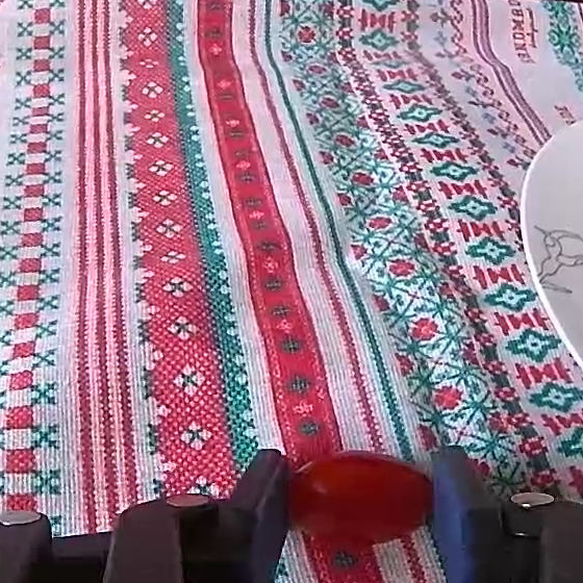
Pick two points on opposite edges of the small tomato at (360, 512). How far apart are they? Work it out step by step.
Physical size ~ 2.1 cm
Opposite edges: (360, 452), (360, 549)
Apparent size = 549 - 452 = 97 px
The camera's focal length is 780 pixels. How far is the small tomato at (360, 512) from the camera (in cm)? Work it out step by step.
Depth = focal length * physical size / apparent size = 780 * 2.1 / 97 = 16.9 cm
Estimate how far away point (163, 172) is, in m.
0.244
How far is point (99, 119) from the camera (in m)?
0.258
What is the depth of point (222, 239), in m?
0.224
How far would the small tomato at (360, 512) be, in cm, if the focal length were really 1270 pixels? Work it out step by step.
Depth = focal length * physical size / apparent size = 1270 * 2.1 / 97 = 27.5 cm
